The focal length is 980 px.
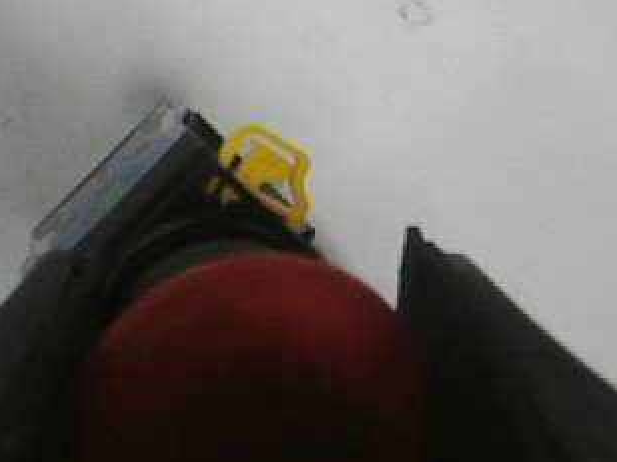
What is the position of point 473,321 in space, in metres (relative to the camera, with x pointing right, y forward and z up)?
(0.017, 0.104, -0.009)

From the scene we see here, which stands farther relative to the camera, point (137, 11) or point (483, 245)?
point (483, 245)

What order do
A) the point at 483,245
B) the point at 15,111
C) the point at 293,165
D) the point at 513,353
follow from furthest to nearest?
the point at 483,245, the point at 293,165, the point at 15,111, the point at 513,353

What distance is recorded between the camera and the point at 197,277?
0.339 feet

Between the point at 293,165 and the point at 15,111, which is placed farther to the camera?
the point at 293,165

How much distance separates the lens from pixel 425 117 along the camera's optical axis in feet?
0.72

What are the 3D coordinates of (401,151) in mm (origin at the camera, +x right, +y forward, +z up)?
(21, 221, 18)

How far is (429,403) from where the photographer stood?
114 mm

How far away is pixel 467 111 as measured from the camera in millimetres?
225

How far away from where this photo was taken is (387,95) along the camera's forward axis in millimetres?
214

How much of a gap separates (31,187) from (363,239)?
2.97 inches

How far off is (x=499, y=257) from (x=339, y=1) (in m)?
0.08

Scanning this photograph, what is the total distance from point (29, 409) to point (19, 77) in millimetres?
103

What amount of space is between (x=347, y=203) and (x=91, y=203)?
0.07m

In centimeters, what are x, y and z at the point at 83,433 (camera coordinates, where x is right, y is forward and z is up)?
(-2.3, 10.4, -2.1)

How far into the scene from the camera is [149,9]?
7.29 inches

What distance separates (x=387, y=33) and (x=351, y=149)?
0.087 feet

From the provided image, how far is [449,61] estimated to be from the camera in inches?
8.58

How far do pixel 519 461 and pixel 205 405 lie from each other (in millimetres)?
31

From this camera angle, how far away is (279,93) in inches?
8.00

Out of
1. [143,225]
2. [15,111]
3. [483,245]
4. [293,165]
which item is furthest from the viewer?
[483,245]

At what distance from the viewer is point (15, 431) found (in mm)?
85

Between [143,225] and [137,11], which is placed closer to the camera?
[143,225]
